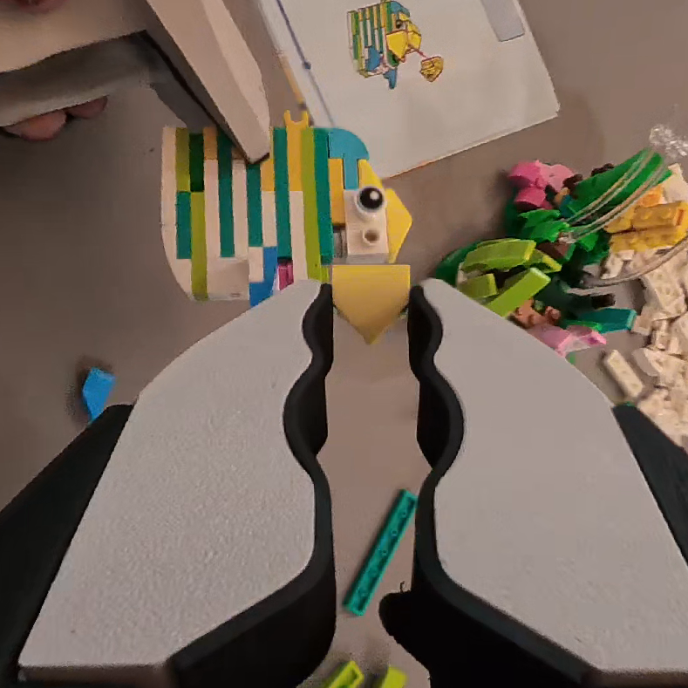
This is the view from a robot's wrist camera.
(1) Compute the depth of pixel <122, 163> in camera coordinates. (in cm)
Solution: 23.8 cm.
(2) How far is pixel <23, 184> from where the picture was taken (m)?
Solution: 0.225 m.
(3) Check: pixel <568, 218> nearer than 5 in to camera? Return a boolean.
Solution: False
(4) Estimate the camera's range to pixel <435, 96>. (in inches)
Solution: 11.6 in.
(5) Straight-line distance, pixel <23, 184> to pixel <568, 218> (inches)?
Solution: 7.7 in.
